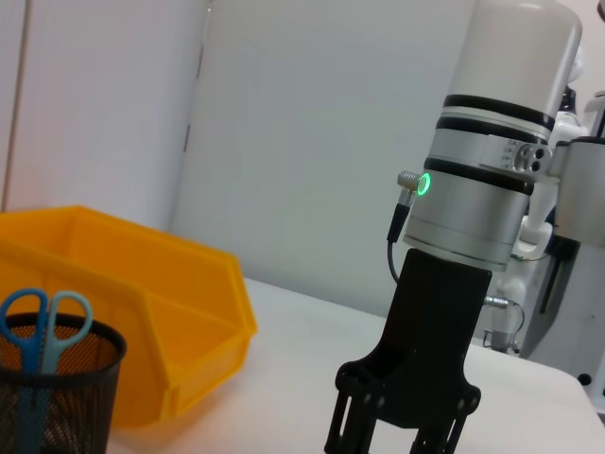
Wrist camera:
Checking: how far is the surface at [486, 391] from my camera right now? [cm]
65.0
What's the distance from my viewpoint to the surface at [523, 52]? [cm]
28.1
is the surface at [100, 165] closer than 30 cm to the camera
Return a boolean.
false
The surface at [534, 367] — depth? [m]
0.761
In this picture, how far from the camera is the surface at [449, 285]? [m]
0.299
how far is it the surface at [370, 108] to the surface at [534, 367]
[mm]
414
